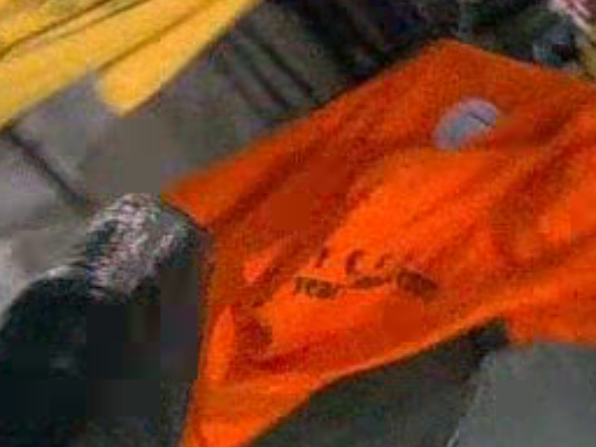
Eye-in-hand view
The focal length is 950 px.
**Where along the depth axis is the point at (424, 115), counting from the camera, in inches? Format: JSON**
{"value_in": 36.3}

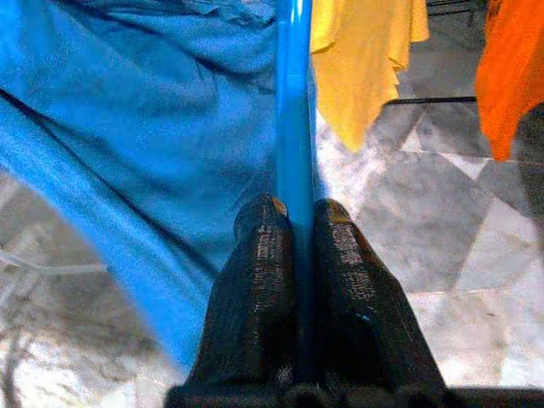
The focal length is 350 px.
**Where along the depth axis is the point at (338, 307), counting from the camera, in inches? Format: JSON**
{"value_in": 2.5}

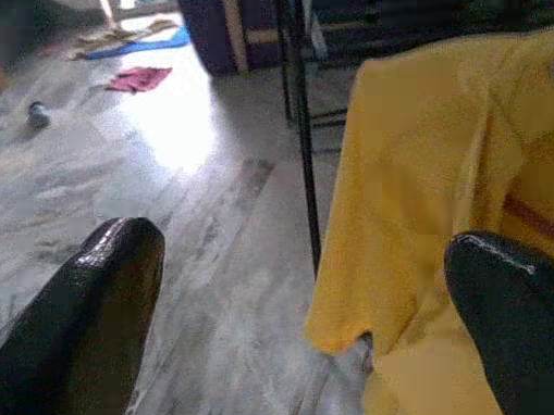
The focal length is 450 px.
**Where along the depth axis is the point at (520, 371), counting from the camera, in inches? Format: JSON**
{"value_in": 2.9}

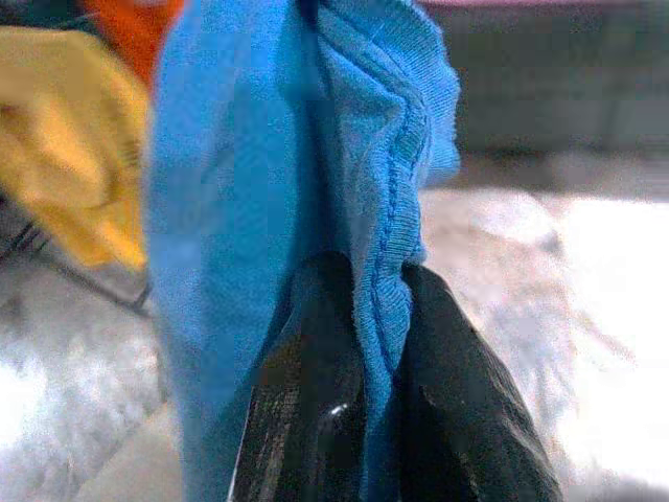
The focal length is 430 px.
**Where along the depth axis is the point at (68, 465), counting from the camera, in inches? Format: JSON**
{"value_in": 37.7}

